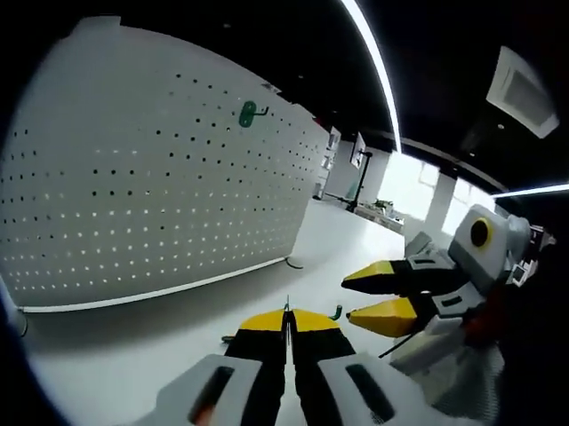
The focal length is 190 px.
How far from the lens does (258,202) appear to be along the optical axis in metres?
0.36

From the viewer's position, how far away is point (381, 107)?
2957mm

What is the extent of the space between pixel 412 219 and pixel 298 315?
5462 mm

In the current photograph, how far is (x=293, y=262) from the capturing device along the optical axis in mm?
535

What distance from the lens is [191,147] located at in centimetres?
21.6

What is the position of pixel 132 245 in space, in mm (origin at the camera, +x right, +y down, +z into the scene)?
(-213, 34, 194)

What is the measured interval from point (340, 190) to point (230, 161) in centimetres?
520.8

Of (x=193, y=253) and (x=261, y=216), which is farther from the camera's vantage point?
(x=261, y=216)

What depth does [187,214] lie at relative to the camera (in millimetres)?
253

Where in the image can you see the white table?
(116, 364)

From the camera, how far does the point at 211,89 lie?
0.19 m

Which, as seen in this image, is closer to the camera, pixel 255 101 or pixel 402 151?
pixel 255 101

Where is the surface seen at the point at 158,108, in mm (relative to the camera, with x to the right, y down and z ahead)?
(-152, -134, 156)

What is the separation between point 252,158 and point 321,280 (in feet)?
1.15

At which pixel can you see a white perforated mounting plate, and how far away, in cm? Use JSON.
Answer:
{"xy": [160, 177], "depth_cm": 19.9}

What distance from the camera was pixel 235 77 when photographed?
0.683ft

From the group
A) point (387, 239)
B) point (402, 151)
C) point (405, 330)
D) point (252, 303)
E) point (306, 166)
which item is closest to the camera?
point (405, 330)

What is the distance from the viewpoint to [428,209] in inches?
160.62

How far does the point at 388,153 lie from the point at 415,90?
9.705 ft
